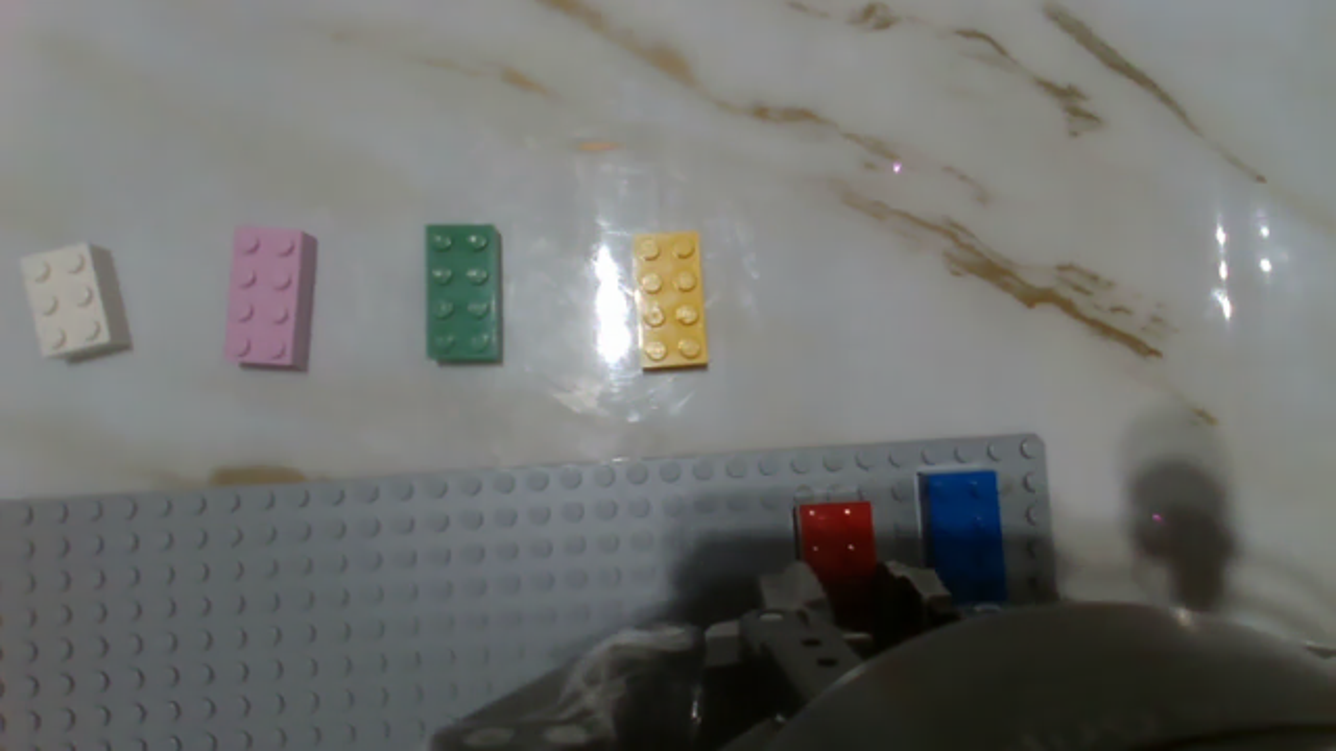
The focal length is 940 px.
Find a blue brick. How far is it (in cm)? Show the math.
Position in the image: (957, 493)
Endpoints: (926, 541), (1001, 535)
Size in pixels = sqrt((1001 - 926)**2 + (541 - 535)**2) = 75 px
True size ~ 1.8 cm
Depth = focal length * true size / size in pixels = 940 * 1.8 / 75 = 22.6 cm
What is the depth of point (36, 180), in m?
0.23
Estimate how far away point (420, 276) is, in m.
0.23
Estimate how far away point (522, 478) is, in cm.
22.5
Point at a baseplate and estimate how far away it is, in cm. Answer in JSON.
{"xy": [318, 614], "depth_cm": 22.1}
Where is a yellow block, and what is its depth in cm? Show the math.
Position in the image: (671, 291)
Endpoints: (665, 235), (675, 366)
Size in pixels = sqrt((675 - 665)**2 + (366 - 235)**2) = 131 px
True size ~ 3.2 cm
Depth = focal length * true size / size in pixels = 940 * 3.2 / 131 = 23.0 cm
